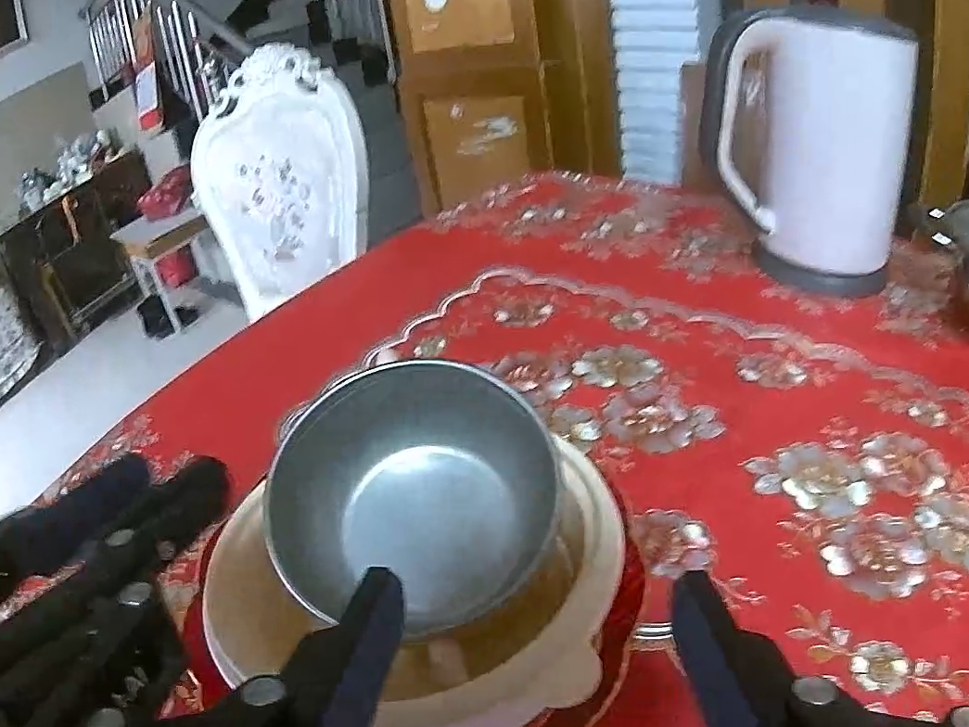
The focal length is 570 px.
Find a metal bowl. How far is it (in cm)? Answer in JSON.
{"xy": [422, 468], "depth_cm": 22.3}
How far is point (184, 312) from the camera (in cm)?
232.0
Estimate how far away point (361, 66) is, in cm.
287.8
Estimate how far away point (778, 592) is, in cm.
24.7
